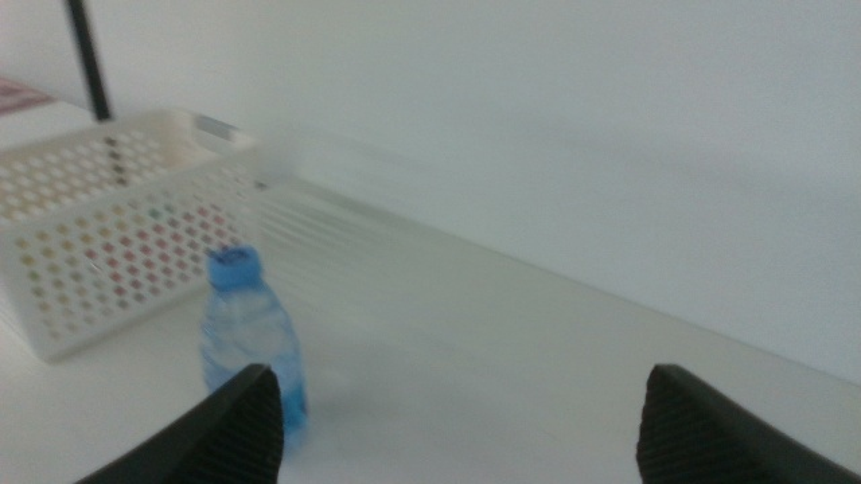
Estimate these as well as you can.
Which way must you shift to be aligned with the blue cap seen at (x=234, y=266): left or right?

Left.

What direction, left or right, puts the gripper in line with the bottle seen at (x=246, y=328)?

Left.

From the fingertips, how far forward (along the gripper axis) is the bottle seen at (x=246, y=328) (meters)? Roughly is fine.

0.26 m.

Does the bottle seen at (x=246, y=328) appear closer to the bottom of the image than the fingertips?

No.

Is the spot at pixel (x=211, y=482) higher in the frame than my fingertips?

No.

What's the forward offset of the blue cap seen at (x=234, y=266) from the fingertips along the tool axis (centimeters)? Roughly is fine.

25 cm.

